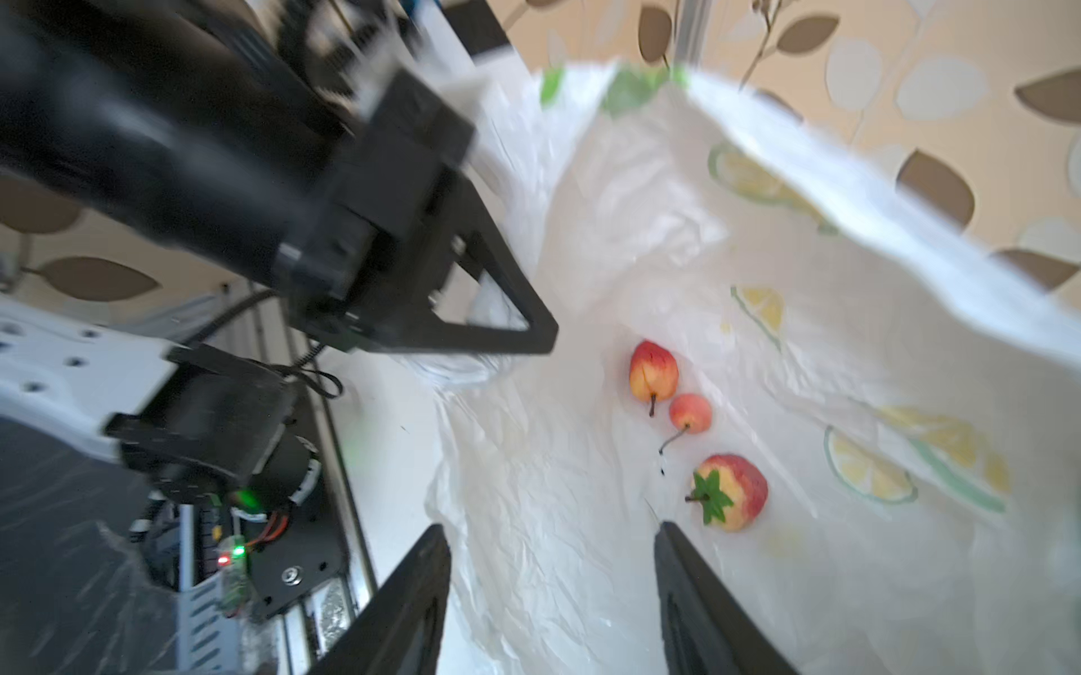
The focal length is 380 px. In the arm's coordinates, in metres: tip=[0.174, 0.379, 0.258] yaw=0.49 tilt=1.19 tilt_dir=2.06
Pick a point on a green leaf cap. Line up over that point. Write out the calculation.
Green leaf cap: pixel (711, 490)
Going straight down, the gripper lands at: (549, 638)
Error right in the picture ≈ 0.134 m
Error up in the picture ≈ 0.087 m
Picture right, in the arm's axes = (cos(yaw), sin(yaw)) = (cos(0.49), sin(0.49)) = (0.882, 0.471)
Picture up, in the arm's axes = (-sin(yaw), cos(yaw)) = (-0.471, 0.882)
Move = error right * picture right + error up * picture up = 0.134 * (0.882, 0.471) + 0.087 * (-0.471, 0.882) = (0.077, 0.140) m
Target = tip + move = (0.174, 0.379) + (0.077, 0.140) = (0.251, 0.519) m
Distance to move = sqrt(0.077^2 + 0.140^2) = 0.160 m
Lined up before the move (within 0.02 m)? 0.160 >= 0.02, so no
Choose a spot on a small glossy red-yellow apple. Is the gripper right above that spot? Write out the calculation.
Small glossy red-yellow apple: pixel (653, 372)
Going straight down, the gripper lands at: (549, 638)
Error right in the picture ≈ 0.104 m
Error up in the picture ≈ 0.194 m
Picture right, in the arm's axes = (cos(yaw), sin(yaw)) = (cos(0.49), sin(0.49)) = (0.882, 0.471)
Picture up, in the arm's axes = (-sin(yaw), cos(yaw)) = (-0.471, 0.882)
Move = error right * picture right + error up * picture up = 0.104 * (0.882, 0.471) + 0.194 * (-0.471, 0.882) = (0.000, 0.220) m
Target = tip + move = (0.174, 0.379) + (0.000, 0.220) = (0.174, 0.599) m
Distance to move = sqrt(0.000^2 + 0.220^2) = 0.220 m
Lined up (within 0.02 m)? 0.220 >= 0.02, so no
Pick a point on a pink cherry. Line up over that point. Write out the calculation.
Pink cherry: pixel (691, 412)
Going straight down, the gripper lands at: (549, 638)
Error right in the picture ≈ 0.137 m
Error up in the picture ≈ 0.159 m
Picture right, in the arm's axes = (cos(yaw), sin(yaw)) = (cos(0.49), sin(0.49)) = (0.882, 0.471)
Picture up, in the arm's axes = (-sin(yaw), cos(yaw)) = (-0.471, 0.882)
Move = error right * picture right + error up * picture up = 0.137 * (0.882, 0.471) + 0.159 * (-0.471, 0.882) = (0.046, 0.205) m
Target = tip + move = (0.174, 0.379) + (0.046, 0.205) = (0.220, 0.584) m
Distance to move = sqrt(0.046^2 + 0.205^2) = 0.210 m
Lined up before the move (within 0.02 m)? 0.210 >= 0.02, so no
